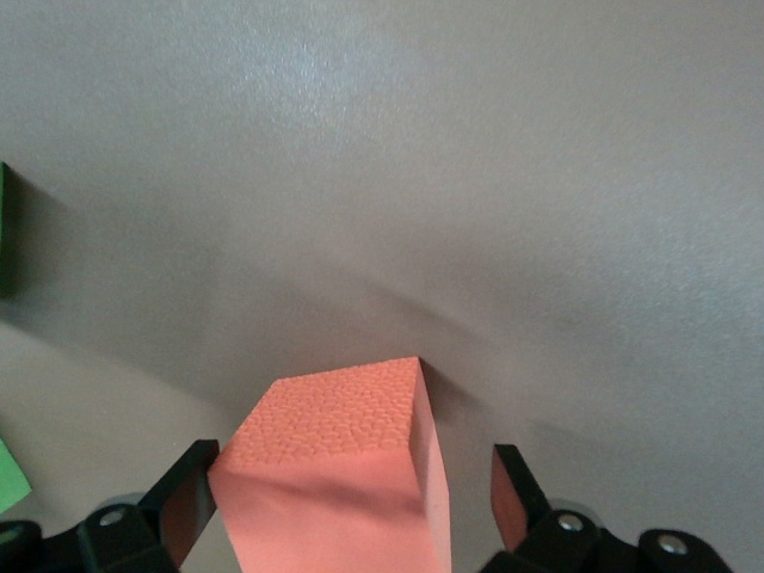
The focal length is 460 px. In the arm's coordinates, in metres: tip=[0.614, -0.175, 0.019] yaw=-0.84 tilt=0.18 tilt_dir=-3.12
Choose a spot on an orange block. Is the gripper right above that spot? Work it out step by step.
Orange block: at (340, 472)
Spot straight below the gripper: (356, 466)
Error right in the image ≈ 0.002 m
Error up in the image ≈ 0.019 m
Image right, in the arm's axes = (cos(yaw), sin(yaw)) = (cos(-0.84), sin(-0.84)) = (0.667, -0.745)
Image up, in the arm's axes = (-sin(yaw), cos(yaw)) = (0.745, 0.667)
Move = error right × image right + error up × image up = 0.002 × (0.667, -0.745) + 0.019 × (0.745, 0.667) = (0.015, 0.011) m
New position = tip + move = (0.614, -0.175) + (0.015, 0.011) = (0.629, -0.164) m
Distance to move = √(0.015² + 0.011²) = 0.019 m
Lined up (within 0.02 m)? 0.019 < 0.02, so yes
